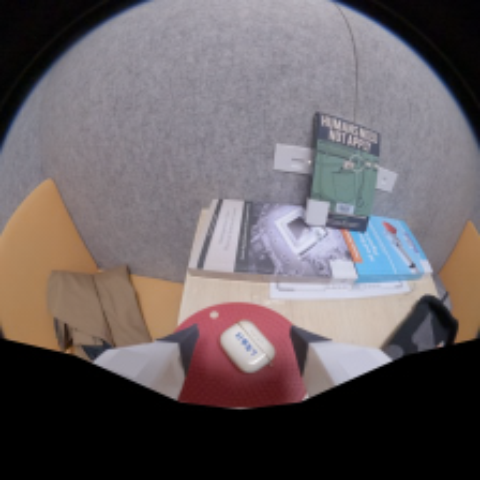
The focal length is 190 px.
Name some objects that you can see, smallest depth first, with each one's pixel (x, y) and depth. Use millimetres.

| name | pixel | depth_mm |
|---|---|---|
| red textured mat | [211, 378] | 166 |
| white earbud case | [245, 343] | 177 |
| white paper sheet | [277, 290] | 259 |
| green book | [346, 153] | 261 |
| blue book | [386, 249] | 289 |
| gray book | [238, 238] | 305 |

